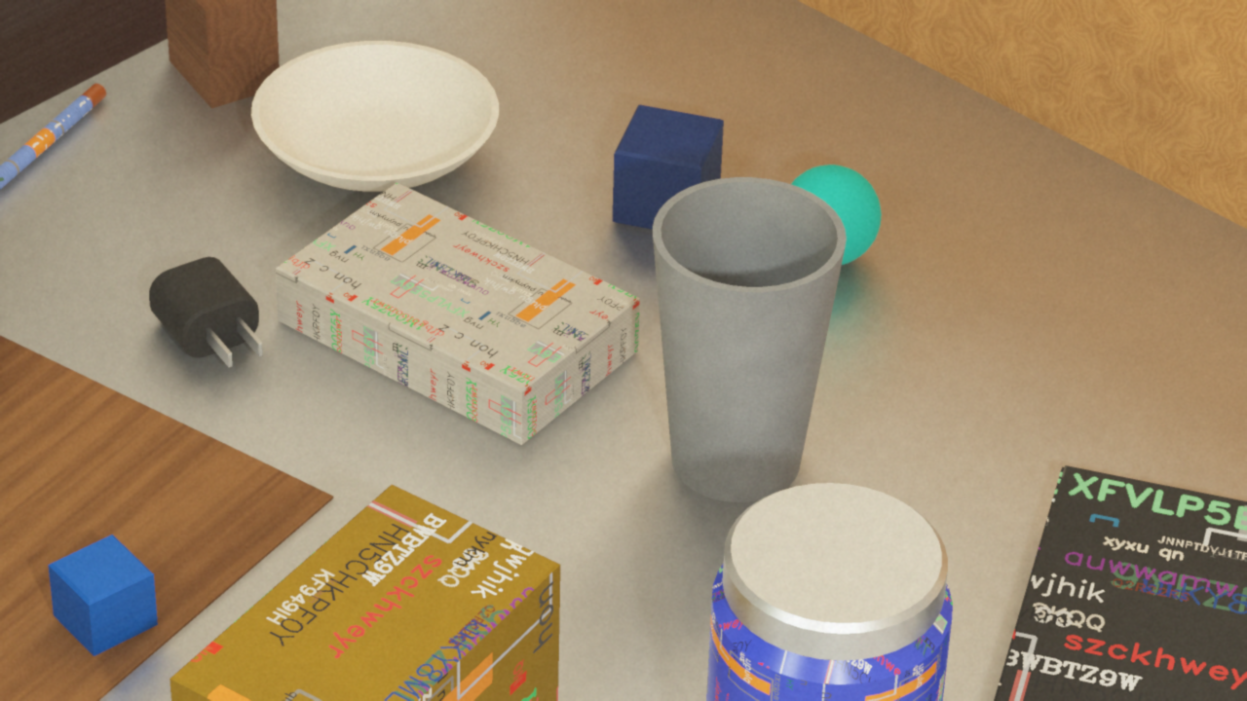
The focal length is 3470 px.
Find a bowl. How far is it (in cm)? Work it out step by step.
Position in the image: (375, 114)
Endpoints: (251, 116), (498, 116)
Apparent size = 498 − 251 = 247 px
Physical size ≈ 10.0 cm
Distance = focal length × physical size ÷ apparent size = 3470 × 10.0 ÷ 247 = 140.5 cm
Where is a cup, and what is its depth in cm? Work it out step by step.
Position in the image: (740, 333)
Endpoints: (697, 492), (760, 178)
Apparent size = √((760 − 697)² + (492 − 178)²) = 320 px
Physical size ≈ 11.6 cm
Distance = focal length × physical size ÷ apparent size = 3470 × 11.6 ÷ 320 = 125.8 cm
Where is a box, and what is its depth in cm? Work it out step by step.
Position in the image: (458, 312)
Endpoints: (316, 239), (599, 381)
Apparent size = √((599 − 316)² + (381 − 239)²) = 317 px
Physical size ≈ 12.4 cm
Distance = focal length × physical size ÷ apparent size = 3470 × 12.4 ÷ 317 = 135.7 cm
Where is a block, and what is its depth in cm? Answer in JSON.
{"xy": [662, 161], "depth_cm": 136.4}
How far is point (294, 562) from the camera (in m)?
1.226
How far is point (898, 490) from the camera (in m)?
1.265
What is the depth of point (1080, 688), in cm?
115.1
